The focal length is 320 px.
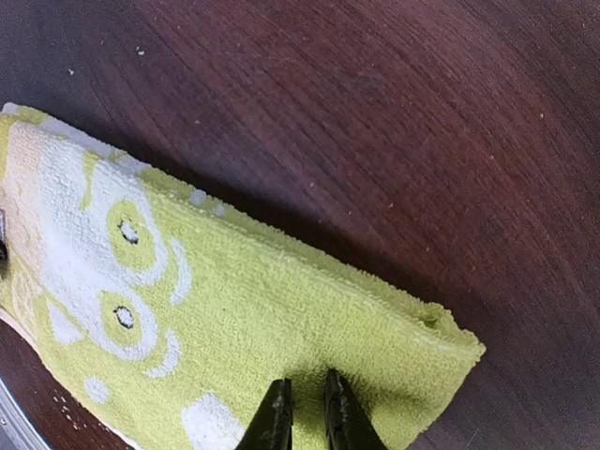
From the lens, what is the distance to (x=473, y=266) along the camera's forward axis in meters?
0.083

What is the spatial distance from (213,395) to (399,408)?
6.2 centimetres

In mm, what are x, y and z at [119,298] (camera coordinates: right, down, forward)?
(-67, 27, 100)

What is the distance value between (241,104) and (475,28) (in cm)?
7.7

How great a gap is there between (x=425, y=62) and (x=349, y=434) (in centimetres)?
9.9

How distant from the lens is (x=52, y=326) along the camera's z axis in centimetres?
11.2

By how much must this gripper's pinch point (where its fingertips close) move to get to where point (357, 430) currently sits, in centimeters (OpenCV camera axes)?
(1.1, -0.7, -3.0)

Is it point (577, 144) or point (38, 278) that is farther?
point (38, 278)

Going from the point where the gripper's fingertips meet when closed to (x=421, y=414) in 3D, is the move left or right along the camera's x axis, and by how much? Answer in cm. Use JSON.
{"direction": "right", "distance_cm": 3.3}

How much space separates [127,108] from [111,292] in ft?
0.229

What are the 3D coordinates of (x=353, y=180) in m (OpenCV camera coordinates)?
(0.014, -0.012, 0.088)

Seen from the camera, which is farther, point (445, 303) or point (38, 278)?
point (38, 278)

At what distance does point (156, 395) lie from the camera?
10.2 centimetres

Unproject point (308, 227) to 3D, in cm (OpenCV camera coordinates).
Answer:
(0.1, 0.1, 9.2)

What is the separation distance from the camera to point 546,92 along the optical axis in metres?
0.071

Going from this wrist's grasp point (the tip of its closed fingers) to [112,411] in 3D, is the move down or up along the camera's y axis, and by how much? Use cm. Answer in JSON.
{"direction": "down", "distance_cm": 3.0}

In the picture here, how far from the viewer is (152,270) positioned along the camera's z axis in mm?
94

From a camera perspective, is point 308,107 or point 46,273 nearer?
point 308,107

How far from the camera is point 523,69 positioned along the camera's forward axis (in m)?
0.072

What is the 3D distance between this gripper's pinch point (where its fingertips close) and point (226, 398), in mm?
29

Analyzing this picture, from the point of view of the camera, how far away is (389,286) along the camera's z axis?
3.43 inches

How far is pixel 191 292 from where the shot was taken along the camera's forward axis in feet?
0.302

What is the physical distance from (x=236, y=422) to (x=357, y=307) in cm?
6.2

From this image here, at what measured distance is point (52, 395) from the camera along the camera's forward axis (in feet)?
0.481

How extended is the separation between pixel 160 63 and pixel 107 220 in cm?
5.9
